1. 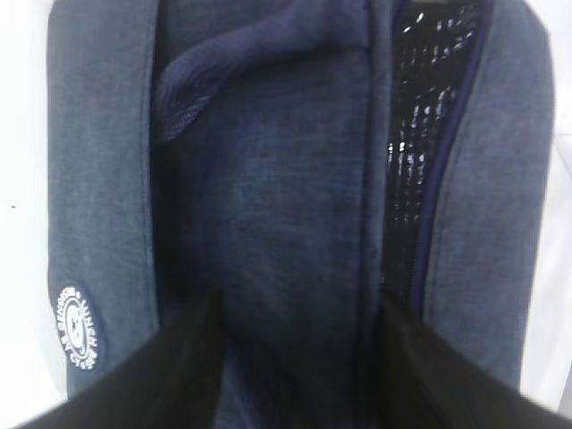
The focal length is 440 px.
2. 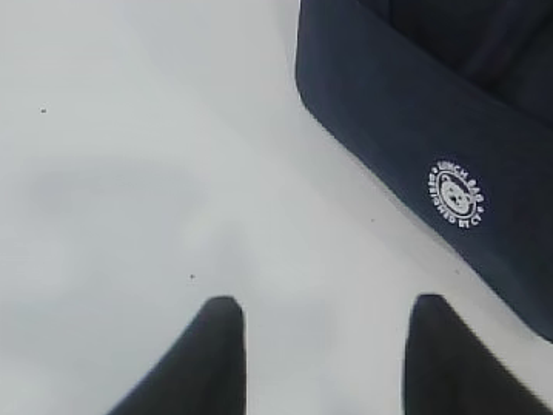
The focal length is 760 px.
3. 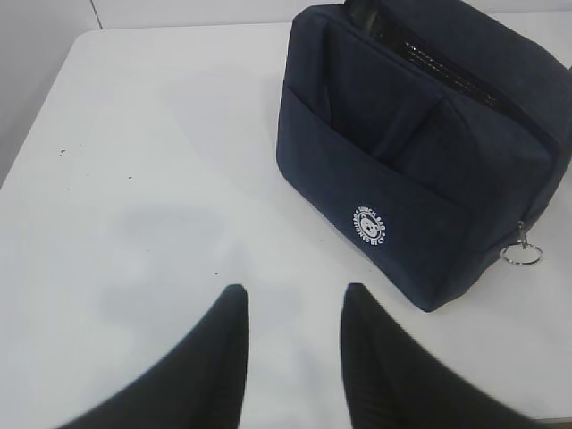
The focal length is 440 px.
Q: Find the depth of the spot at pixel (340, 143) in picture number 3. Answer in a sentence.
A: The spot at pixel (340, 143) in picture number 3 lies at roughly 14.2in from the camera.
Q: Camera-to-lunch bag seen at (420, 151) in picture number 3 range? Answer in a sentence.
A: The lunch bag seen at (420, 151) in picture number 3 is at a depth of 11.9in.
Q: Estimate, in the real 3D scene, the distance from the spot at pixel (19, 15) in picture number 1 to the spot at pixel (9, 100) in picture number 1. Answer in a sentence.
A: The distance from the spot at pixel (19, 15) in picture number 1 to the spot at pixel (9, 100) in picture number 1 is 1.6in.
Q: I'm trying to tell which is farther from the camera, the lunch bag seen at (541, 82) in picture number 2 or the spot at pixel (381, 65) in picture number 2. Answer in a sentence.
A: Comparing how far the lunch bag seen at (541, 82) in picture number 2 and the spot at pixel (381, 65) in picture number 2 are from the camera, the farther is the spot at pixel (381, 65) in picture number 2.
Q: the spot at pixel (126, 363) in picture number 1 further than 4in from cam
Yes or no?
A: No.
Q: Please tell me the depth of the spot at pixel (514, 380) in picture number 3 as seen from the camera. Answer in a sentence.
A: The spot at pixel (514, 380) in picture number 3 lies at roughly 12.9in from the camera.
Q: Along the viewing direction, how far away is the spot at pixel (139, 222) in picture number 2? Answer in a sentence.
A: The camera is separated from the spot at pixel (139, 222) in picture number 2 by 16.5in.
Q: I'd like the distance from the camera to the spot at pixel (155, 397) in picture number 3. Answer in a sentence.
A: The camera is separated from the spot at pixel (155, 397) in picture number 3 by 2.7in.
